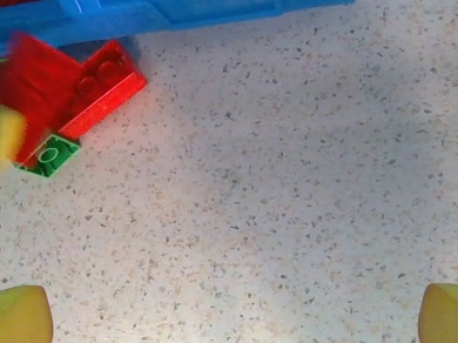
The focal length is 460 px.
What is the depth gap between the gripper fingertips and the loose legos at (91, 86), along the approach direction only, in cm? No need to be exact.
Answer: About 21 centimetres.
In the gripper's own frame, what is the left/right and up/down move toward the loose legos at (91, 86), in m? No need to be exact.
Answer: Left 0.09 metres, down 0.03 metres.
